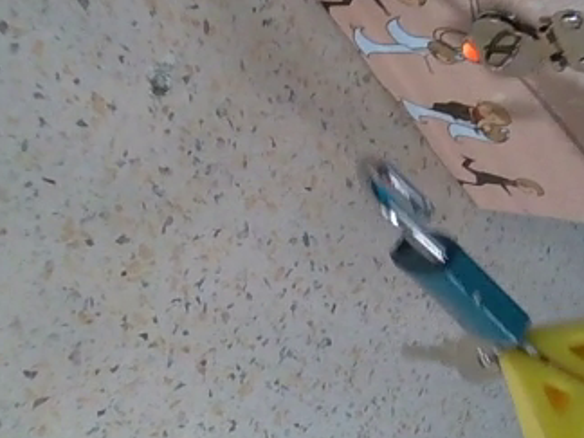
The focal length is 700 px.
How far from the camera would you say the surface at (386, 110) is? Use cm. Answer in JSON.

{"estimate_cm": 24.4}

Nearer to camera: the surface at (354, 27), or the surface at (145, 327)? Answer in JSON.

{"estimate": "surface at (145, 327)"}

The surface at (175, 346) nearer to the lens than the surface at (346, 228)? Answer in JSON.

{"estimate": true}

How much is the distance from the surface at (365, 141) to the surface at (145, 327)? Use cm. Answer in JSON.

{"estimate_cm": 10.0}

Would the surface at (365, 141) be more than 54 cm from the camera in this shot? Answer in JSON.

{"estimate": false}

